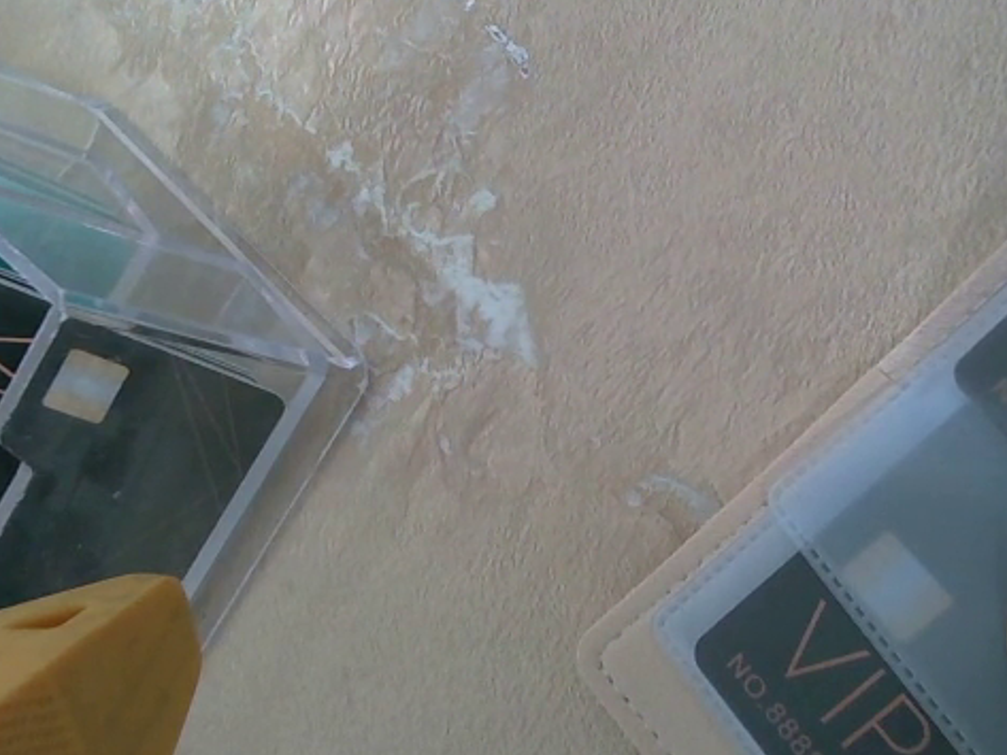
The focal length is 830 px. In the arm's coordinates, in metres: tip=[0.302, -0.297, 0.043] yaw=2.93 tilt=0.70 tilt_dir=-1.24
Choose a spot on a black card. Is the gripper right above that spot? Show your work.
Black card: pixel (790, 664)
Spot straight below the gripper: (671, 562)
Error right in the picture ≈ 0.018 m
Error up in the picture ≈ -0.011 m
Picture right, in the arm's axes = (cos(yaw), sin(yaw)) = (cos(2.93), sin(2.93)) = (-0.978, 0.210)
Picture up, in the arm's axes = (-sin(yaw), cos(yaw)) = (-0.210, -0.978)
Move = error right × picture right + error up × picture up = 0.018 × (-0.978, 0.210) + (-0.011) × (-0.210, -0.978) = (-0.015, 0.015) m
Target = tip + move = (0.302, -0.297) + (-0.015, 0.015) = (0.287, -0.282) m
Distance to move = √((-0.015)² + 0.015²) = 0.021 m
Lined up (within 0.02 m)? 0.021 ≥ 0.02, so no
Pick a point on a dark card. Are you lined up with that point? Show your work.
Dark card: pixel (141, 441)
Spot straight below the gripper: (671, 562)
Error right in the picture ≈ -0.079 m
Error up in the picture ≈ 0.016 m
Picture right, in the arm's axes = (cos(yaw), sin(yaw)) = (cos(2.93), sin(2.93)) = (-0.978, 0.210)
Picture up, in the arm's axes = (-sin(yaw), cos(yaw)) = (-0.210, -0.978)
Move = error right × picture right + error up × picture up = -0.079 × (-0.978, 0.210) + 0.016 × (-0.210, -0.978) = (0.074, -0.032) m
Target = tip + move = (0.302, -0.297) + (0.074, -0.032) = (0.376, -0.329) m
Distance to move = √(0.074² + (-0.032)²) = 0.081 m
Lined up (within 0.02 m)? 0.081 ≥ 0.02, so no
